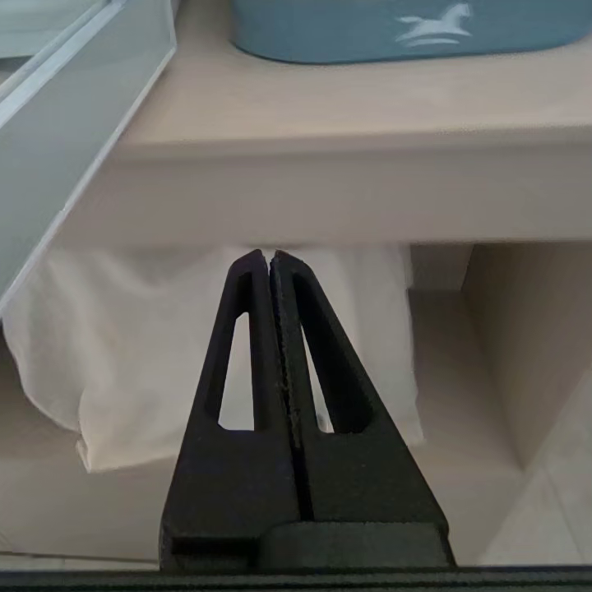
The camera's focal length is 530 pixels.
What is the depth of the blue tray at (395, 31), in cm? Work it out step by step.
True size ≈ 30.2 cm
Edges: (233, 31), (590, 31)
Size in pixels = 590 − 233 = 357 px
Depth = focal length × true size / size in pixels = 530 × 30.2 / 357 = 44.8 cm
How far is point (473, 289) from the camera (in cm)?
86.5
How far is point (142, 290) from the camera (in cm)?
63.8
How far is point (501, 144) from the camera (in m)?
0.363
